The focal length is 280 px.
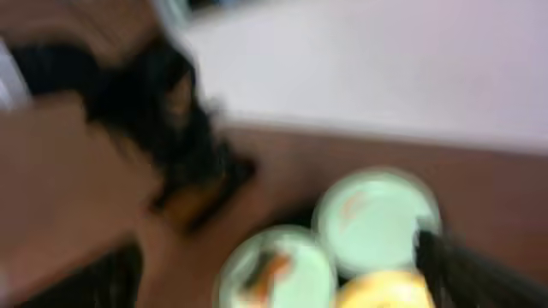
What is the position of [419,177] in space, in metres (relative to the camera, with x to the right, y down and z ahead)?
(0.285, 0.047, 0.530)

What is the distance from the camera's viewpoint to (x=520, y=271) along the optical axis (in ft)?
1.143

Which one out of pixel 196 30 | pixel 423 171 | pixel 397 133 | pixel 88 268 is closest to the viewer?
pixel 88 268

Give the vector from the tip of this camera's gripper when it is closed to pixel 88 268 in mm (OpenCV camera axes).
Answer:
(-46, -6, -25)

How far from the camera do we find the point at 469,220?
0.426 metres

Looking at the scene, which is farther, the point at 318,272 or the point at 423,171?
the point at 423,171

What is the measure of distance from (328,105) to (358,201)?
31.5cm

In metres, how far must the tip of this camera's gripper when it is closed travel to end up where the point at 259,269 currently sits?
0.411

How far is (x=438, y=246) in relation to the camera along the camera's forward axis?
79mm

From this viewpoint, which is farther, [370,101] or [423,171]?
[370,101]

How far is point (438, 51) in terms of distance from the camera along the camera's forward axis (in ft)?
1.641

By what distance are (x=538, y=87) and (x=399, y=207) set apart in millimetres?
295

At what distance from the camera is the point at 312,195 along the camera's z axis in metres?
0.591

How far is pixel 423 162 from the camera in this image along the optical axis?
0.557m

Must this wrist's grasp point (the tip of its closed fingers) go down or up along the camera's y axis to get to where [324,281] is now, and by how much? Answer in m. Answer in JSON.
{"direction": "down", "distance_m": 0.159}

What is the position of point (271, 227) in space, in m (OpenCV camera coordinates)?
(-0.001, 0.148, 0.553)

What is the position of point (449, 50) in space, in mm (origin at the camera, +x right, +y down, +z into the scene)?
(315, -183, 488)

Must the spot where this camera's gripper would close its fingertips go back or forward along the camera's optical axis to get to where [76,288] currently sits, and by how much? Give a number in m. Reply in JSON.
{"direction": "back", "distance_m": 0.031}

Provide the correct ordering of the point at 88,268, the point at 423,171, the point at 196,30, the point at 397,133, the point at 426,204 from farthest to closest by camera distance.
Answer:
the point at 196,30 → the point at 397,133 → the point at 423,171 → the point at 426,204 → the point at 88,268

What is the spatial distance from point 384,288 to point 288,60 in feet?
1.826

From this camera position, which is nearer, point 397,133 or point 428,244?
point 428,244

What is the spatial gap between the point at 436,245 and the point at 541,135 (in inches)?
23.10

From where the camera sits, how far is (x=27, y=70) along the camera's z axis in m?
0.234

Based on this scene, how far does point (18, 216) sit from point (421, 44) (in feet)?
3.455

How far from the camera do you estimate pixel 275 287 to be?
0.437 metres

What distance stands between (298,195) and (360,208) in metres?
0.155

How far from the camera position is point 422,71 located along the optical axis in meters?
0.537
